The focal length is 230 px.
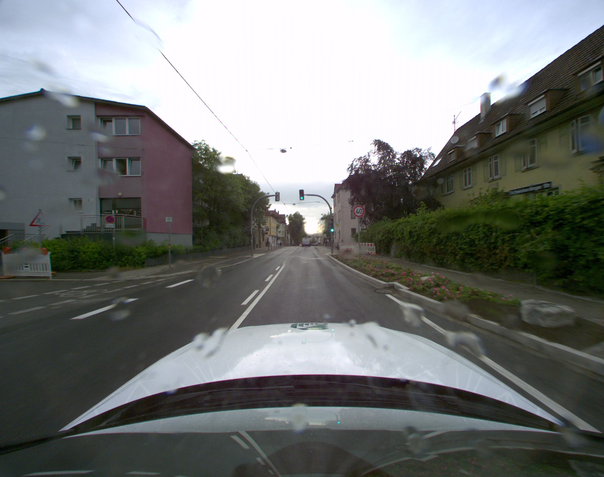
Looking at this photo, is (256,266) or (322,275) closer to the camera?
(322,275)

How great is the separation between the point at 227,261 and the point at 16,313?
1118cm

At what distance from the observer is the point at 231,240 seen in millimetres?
28397

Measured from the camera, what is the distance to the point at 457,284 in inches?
237

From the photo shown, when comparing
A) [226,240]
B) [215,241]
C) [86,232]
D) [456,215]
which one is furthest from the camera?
[226,240]

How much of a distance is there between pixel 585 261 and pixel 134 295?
35.9 feet

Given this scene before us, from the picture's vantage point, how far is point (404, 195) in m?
19.0

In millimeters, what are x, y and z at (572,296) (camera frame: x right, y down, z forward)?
(5885, 1286, 4999)

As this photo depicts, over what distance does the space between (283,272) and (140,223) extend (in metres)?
11.2

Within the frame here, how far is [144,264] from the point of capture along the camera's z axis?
13.3 meters

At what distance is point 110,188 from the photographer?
14878 mm

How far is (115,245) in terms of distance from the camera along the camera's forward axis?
12.3 metres

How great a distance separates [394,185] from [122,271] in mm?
21430

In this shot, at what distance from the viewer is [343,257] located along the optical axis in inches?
630

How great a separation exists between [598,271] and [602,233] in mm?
810

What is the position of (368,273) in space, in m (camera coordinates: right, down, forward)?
(2.44, 1.41, 8.85)

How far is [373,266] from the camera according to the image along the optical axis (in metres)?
10.0

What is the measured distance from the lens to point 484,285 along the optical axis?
6.23 metres

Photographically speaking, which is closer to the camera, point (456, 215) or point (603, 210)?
point (603, 210)

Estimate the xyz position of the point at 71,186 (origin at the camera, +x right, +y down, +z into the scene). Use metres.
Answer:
(-15.25, -3.22, 14.65)

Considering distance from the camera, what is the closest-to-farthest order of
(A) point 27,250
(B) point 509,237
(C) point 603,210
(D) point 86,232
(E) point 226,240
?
(C) point 603,210 → (B) point 509,237 → (A) point 27,250 → (D) point 86,232 → (E) point 226,240

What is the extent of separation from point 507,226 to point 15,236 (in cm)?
2505

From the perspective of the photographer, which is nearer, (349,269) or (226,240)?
(349,269)
